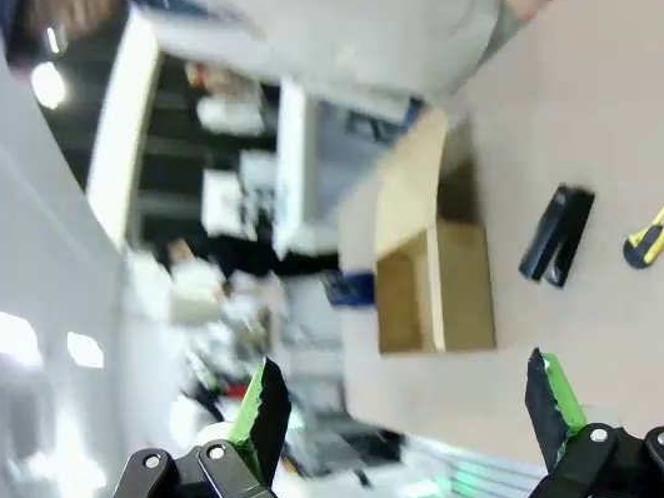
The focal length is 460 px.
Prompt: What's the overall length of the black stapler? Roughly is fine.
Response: Approximately 0.11 m.

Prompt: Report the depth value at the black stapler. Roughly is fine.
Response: Approximately 0.48 m.

